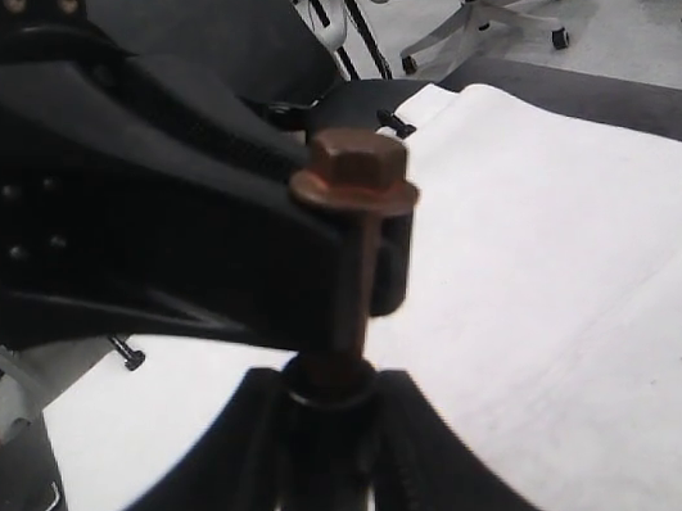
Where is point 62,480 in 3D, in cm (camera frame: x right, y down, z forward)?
(-26.0, 21.0, 59.7)

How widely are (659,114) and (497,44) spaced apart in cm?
183.8

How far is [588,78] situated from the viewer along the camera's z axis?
25.50 inches

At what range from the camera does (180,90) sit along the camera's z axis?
0.127 meters

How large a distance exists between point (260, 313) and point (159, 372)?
1.908 ft

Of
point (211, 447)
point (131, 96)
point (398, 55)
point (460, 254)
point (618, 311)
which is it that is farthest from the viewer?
point (398, 55)

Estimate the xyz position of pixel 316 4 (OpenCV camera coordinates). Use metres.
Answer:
(-0.061, -0.627, 1.571)

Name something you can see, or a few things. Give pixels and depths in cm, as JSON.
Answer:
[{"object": "held sleeve", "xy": [328, 480], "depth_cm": 11.0}]

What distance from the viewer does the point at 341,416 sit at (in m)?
0.104

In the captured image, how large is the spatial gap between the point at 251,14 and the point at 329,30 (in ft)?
0.665

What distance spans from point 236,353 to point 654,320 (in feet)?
1.186

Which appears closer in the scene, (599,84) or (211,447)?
(211,447)

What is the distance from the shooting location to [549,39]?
213.0 centimetres

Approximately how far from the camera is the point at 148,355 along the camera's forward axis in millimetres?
678

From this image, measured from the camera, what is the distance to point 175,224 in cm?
10.4

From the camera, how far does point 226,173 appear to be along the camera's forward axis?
9.8 centimetres

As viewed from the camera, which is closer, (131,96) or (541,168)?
(131,96)

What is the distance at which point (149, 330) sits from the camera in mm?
111
